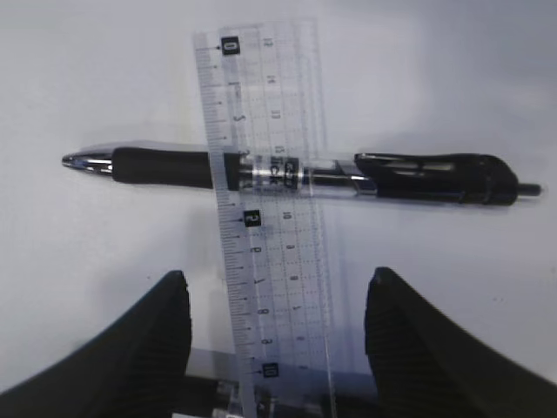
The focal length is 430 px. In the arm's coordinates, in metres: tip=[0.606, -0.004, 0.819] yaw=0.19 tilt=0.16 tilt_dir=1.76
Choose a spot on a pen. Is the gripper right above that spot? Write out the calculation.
Pen: pixel (479, 178)
Spot straight below the gripper: (274, 257)
Error right in the picture ≈ 0.062 m
Error up in the picture ≈ 0.027 m
Picture right, in the arm's axes = (cos(yaw), sin(yaw)) = (cos(0.19), sin(0.19)) = (0.982, 0.189)
Picture up, in the arm's axes = (-sin(yaw), cos(yaw)) = (-0.189, 0.982)
Move = error right × picture right + error up × picture up = 0.062 × (0.982, 0.189) + 0.027 × (-0.189, 0.982) = (0.056, 0.038) m
New position = tip + move = (0.606, -0.004) + (0.056, 0.038) = (0.662, 0.034) m
Length of the move = √(0.056² + 0.038²) = 0.068 m
Lined up (within 0.02 m)? 0.068 ≥ 0.02, so no
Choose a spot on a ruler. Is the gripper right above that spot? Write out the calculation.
Ruler: pixel (258, 70)
Spot straight below the gripper: (274, 257)
Error right in the picture ≈ -0.004 m
Error up in the picture ≈ 0.058 m
Picture right, in the arm's axes = (cos(yaw), sin(yaw)) = (cos(0.19), sin(0.19)) = (0.982, 0.189)
Picture up, in the arm's axes = (-sin(yaw), cos(yaw)) = (-0.189, 0.982)
Move = error right × picture right + error up × picture up = -0.004 × (0.982, 0.189) + 0.058 × (-0.189, 0.982) = (-0.015, 0.056) m
New position = tip + move = (0.606, -0.004) + (-0.015, 0.056) = (0.591, 0.052) m
Length of the move = √((-0.015)² + 0.056²) = 0.058 m
Lined up (within 0.02 m)? 0.058 ≥ 0.02, so no
